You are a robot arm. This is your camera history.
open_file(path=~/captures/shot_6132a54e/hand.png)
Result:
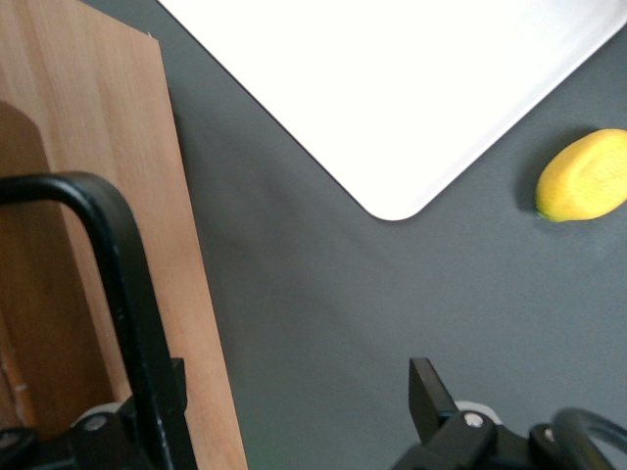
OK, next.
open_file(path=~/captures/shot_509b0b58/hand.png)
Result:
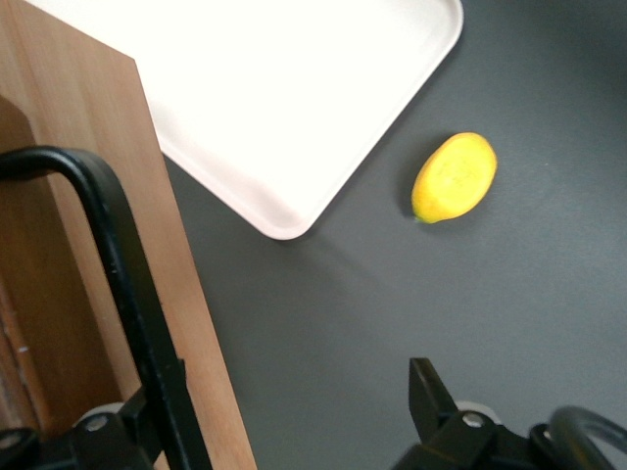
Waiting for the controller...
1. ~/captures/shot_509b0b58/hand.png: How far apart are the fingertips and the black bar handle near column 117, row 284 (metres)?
0.079 metres
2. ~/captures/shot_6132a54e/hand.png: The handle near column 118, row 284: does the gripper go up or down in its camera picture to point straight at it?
up
